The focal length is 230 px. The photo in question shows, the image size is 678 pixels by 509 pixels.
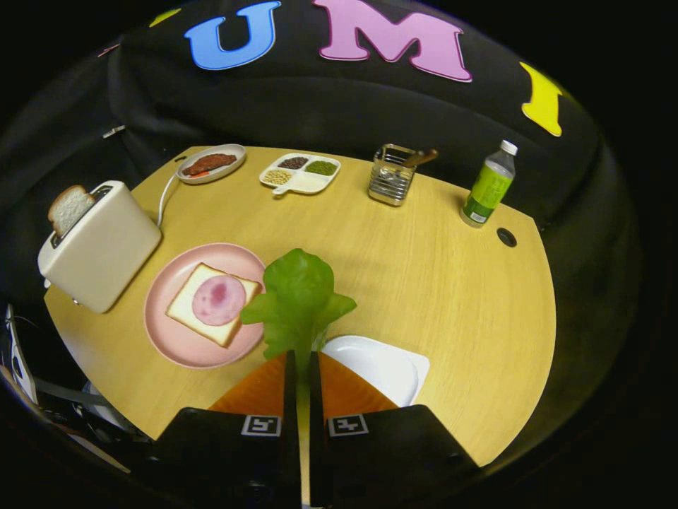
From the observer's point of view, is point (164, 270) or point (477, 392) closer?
point (477, 392)

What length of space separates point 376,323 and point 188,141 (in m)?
0.949

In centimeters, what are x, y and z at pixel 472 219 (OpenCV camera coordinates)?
(26.9, -8.1, 40.6)

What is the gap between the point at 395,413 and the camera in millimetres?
67

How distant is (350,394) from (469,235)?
1.350ft

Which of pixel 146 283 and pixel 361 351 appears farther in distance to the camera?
pixel 146 283

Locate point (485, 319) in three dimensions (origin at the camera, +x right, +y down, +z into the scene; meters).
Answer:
(0.230, 0.108, 0.292)

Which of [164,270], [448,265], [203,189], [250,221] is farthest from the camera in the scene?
[203,189]

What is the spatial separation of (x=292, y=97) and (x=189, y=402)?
2.486 feet

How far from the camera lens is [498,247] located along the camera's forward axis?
38.7 centimetres

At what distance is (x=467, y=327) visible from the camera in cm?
28.3

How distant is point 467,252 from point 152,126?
3.725ft

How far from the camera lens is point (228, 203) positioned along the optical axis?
43.5cm

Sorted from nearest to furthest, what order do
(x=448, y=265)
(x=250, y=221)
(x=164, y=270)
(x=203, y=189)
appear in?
1. (x=164, y=270)
2. (x=448, y=265)
3. (x=250, y=221)
4. (x=203, y=189)

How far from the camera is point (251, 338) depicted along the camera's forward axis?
0.245 m

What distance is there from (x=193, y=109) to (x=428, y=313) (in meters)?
0.922

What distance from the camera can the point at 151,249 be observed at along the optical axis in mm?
326

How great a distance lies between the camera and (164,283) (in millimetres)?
284

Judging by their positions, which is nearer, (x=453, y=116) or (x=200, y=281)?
(x=200, y=281)

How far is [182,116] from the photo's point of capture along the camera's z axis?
54.7 cm

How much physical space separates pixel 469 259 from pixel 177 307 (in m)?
0.470

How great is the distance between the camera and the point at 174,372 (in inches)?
8.47

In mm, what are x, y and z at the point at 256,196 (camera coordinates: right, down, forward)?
(-170, -143, 450)
